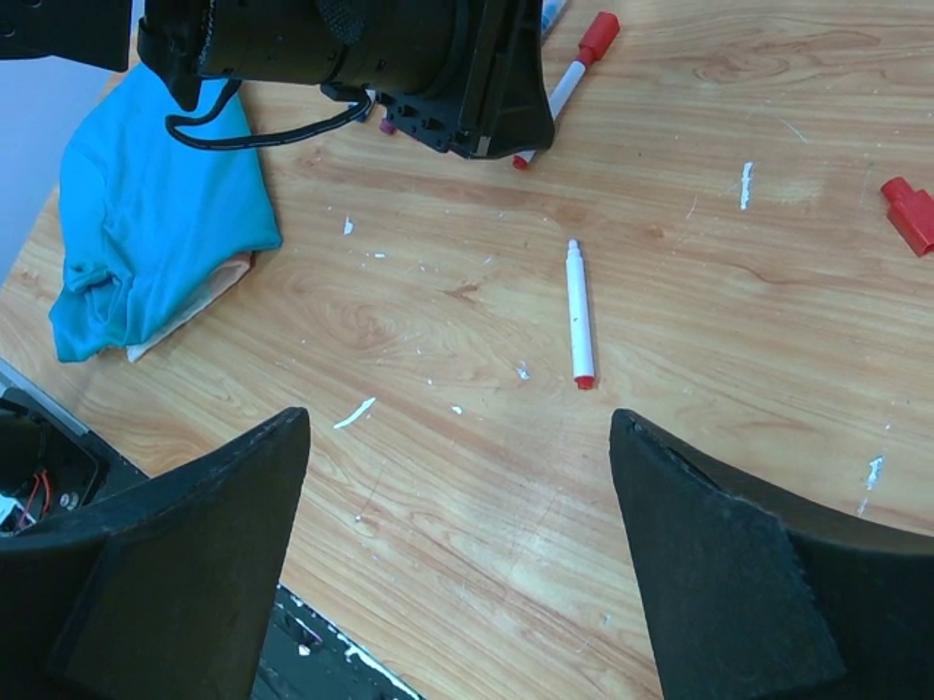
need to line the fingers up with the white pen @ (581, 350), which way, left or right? right
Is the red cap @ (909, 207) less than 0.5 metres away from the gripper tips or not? yes
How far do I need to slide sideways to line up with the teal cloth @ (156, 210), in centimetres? 25.9 centimetres to the left
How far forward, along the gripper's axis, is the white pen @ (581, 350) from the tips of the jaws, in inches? approx. 4.0 inches
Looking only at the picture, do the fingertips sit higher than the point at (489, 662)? yes
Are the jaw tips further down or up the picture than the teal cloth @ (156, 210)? down
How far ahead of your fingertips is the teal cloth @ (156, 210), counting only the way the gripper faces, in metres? approx. 0.323 metres
